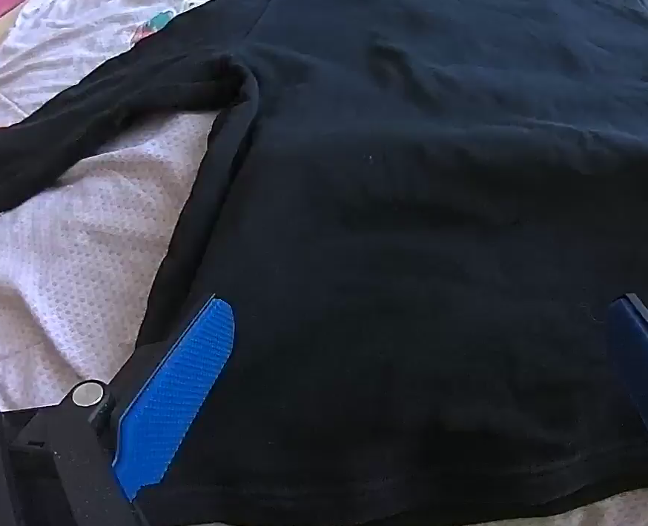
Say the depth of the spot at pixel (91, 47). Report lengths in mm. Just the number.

368

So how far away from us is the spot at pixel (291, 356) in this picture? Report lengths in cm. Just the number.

19.9

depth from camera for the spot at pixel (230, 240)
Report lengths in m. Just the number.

0.213

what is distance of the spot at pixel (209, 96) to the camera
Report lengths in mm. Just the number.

281

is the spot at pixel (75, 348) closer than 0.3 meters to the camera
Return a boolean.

True

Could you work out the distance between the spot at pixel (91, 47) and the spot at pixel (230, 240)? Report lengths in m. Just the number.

0.307

